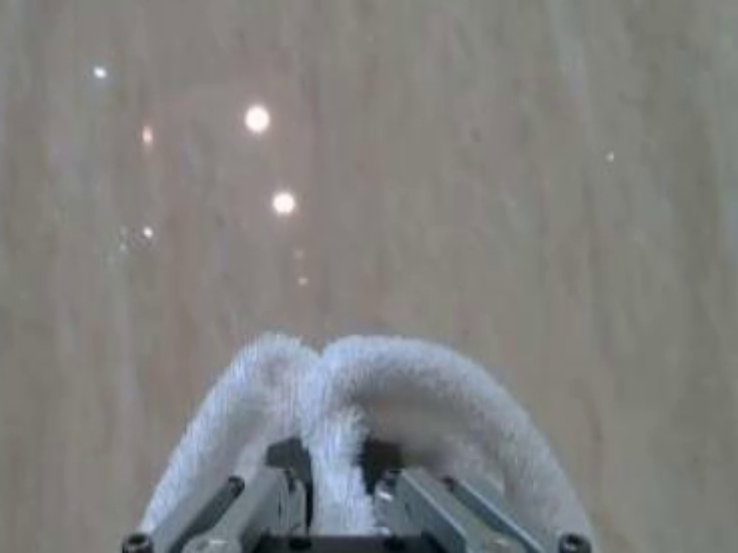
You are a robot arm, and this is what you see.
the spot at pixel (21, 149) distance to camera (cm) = 31.5
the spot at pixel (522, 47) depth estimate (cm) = 33.7
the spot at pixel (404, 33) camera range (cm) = 33.5
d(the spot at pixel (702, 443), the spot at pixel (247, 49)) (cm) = 25.8
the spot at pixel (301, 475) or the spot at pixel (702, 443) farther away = spot at pixel (702, 443)
